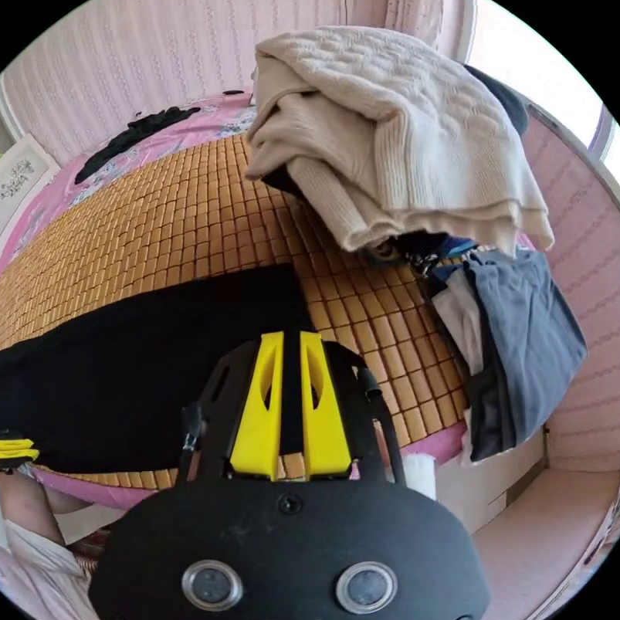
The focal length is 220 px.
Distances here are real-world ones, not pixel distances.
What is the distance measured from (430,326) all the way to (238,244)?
346 mm

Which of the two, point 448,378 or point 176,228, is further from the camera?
point 176,228

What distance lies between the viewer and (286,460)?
22.5cm

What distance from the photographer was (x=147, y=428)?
21.5cm

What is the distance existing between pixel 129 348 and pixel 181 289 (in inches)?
5.10

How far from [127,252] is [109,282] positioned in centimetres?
8.0

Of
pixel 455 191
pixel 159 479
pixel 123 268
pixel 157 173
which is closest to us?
pixel 455 191

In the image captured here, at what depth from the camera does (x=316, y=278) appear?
33.7 centimetres

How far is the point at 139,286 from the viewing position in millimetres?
319

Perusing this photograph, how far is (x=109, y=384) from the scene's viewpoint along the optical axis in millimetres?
233

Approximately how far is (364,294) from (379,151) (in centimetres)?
22.3

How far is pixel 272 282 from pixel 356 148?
226mm

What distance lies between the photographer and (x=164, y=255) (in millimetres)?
352

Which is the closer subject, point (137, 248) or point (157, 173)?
point (137, 248)

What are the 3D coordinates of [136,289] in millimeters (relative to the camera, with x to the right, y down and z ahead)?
(-314, -45, 316)

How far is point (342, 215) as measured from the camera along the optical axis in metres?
0.146

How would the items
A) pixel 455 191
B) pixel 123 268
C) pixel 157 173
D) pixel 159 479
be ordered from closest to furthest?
pixel 455 191 → pixel 159 479 → pixel 123 268 → pixel 157 173

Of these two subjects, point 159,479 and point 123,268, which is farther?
point 123,268

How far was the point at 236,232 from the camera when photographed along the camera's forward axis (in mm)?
378

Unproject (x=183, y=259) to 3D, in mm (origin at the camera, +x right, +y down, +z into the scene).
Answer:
(-227, -98, 348)

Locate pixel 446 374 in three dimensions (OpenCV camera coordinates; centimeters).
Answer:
(20.3, 8.8, 27.6)

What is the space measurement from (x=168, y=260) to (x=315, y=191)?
0.329 metres

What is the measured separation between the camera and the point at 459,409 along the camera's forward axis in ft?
0.828
